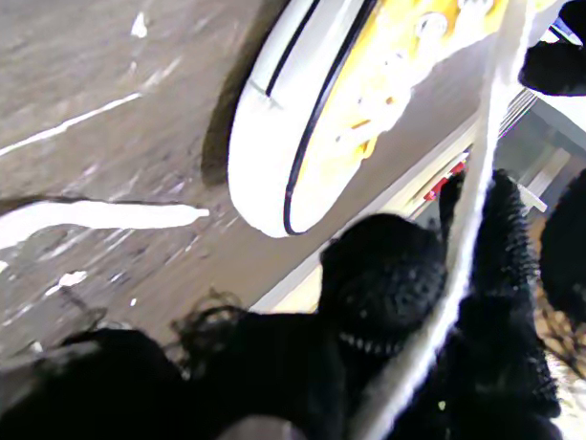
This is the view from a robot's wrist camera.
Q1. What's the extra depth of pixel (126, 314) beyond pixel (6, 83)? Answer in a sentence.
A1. The offset in depth of pixel (126, 314) relative to pixel (6, 83) is 6.9 inches.

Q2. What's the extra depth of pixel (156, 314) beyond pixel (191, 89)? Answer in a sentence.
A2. The offset in depth of pixel (156, 314) relative to pixel (191, 89) is 6.1 inches.

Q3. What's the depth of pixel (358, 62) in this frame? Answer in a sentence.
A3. In this image, the depth of pixel (358, 62) is roughly 7.3 inches.

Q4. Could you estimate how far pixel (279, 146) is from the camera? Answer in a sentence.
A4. In camera coordinates, pixel (279, 146) has a depth of 8.7 inches.

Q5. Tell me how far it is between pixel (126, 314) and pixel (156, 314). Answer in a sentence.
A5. The vector from pixel (126, 314) to pixel (156, 314) has a length of 1.8 inches.

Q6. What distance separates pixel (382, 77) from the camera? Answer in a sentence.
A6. From where the picture was taken, pixel (382, 77) is about 7.9 inches away.

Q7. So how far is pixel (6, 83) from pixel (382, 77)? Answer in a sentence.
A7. distance from pixel (6, 83) to pixel (382, 77) is roughly 4.9 inches

